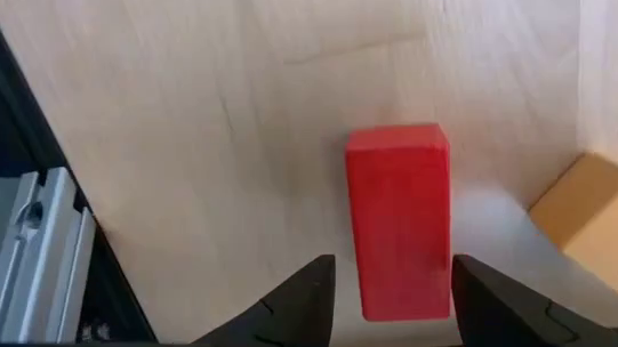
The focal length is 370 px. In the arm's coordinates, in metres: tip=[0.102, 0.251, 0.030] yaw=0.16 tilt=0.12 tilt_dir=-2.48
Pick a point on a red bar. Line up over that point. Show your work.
Red bar: pixel (399, 220)
Where the gripper would land: (394, 259)
Error right in the image ≈ 0.001 m
Error up in the image ≈ 0.013 m
Image right, in the arm's axes = (cos(yaw), sin(yaw)) = (cos(0.16), sin(0.16)) = (0.987, 0.159)
Image up, in the arm's axes = (-sin(yaw), cos(yaw)) = (-0.159, 0.987)
Move = error right * image right + error up * image up = 0.001 * (0.987, 0.159) + 0.013 * (-0.159, 0.987) = (-0.001, 0.013) m
Target = tip + move = (0.102, 0.251) + (-0.001, 0.013) = (0.101, 0.264) m
Length of the move = sqrt((-0.001)^2 + 0.013^2) = 0.013 m
Lined up to begin with (within 0.02 m)? 0.013 < 0.02, so yes
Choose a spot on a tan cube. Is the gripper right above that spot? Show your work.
Tan cube: pixel (615, 220)
Where the gripper would land: (394, 259)
Error right in the image ≈ 0.061 m
Error up in the image ≈ 0.015 m
Image right, in the arm's axes = (cos(yaw), sin(yaw)) = (cos(0.16), sin(0.16)) = (0.987, 0.159)
Image up, in the arm's axes = (-sin(yaw), cos(yaw)) = (-0.159, 0.987)
Move = error right * image right + error up * image up = 0.061 * (0.987, 0.159) + 0.015 * (-0.159, 0.987) = (0.058, 0.025) m
Target = tip + move = (0.102, 0.251) + (0.058, 0.025) = (0.160, 0.276) m
Length of the move = sqrt(0.058^2 + 0.025^2) = 0.063 m
Lined up (within 0.02 m)? 0.063 >= 0.02, so no
